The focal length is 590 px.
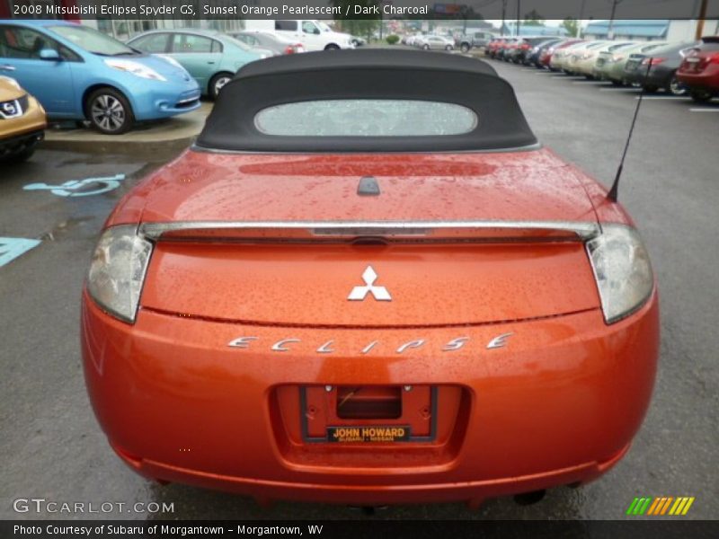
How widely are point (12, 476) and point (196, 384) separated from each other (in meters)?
1.30

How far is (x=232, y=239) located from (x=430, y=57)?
1.67 m

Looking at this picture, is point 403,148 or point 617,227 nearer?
point 617,227

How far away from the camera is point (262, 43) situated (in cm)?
1877

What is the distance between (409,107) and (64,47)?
809cm

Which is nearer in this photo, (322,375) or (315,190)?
(322,375)

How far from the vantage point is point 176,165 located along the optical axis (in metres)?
2.36

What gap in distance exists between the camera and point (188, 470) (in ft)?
5.48

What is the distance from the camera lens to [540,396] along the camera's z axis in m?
1.55

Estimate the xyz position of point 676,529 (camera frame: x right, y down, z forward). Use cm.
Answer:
(111, 91, 208)

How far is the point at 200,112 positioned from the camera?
38.0ft

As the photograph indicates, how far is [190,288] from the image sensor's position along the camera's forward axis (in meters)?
1.63

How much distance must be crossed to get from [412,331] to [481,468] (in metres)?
0.42

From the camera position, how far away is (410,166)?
2162 mm

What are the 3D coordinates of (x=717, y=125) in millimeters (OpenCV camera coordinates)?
(7004, -2821, 11617)

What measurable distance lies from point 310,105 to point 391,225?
1235 millimetres

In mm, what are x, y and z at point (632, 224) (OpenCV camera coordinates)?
(862, -143, 1878)

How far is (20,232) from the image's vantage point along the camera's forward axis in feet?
17.1

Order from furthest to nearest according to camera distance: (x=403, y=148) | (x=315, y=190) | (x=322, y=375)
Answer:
1. (x=403, y=148)
2. (x=315, y=190)
3. (x=322, y=375)

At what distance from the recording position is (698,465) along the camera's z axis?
238cm

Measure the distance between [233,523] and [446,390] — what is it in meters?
1.05

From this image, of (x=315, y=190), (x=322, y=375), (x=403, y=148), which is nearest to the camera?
(x=322, y=375)

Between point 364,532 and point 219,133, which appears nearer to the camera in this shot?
point 364,532
